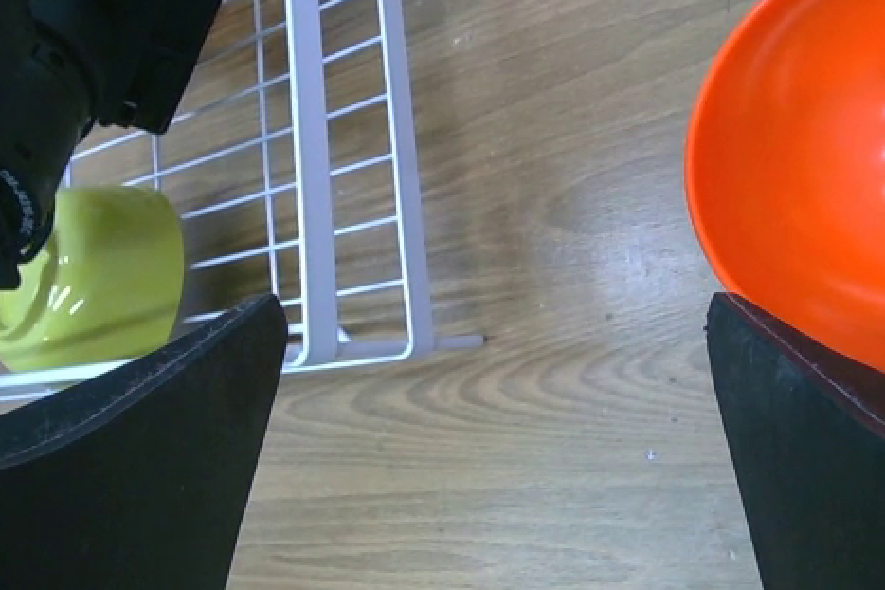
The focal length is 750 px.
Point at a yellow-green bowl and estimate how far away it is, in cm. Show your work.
Pixel: (97, 296)
Edge pixels: (70, 191), (91, 360)
Size in the image = √((91 - 70)² + (360 - 191)²) = 170 px
True size ≈ 8.2 cm
Distance from the camera = focal length · true size / size in the image = 750 · 8.2 / 170 = 36.2 cm
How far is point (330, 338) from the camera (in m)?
0.24
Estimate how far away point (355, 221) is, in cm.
37.6
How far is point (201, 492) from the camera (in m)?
0.11
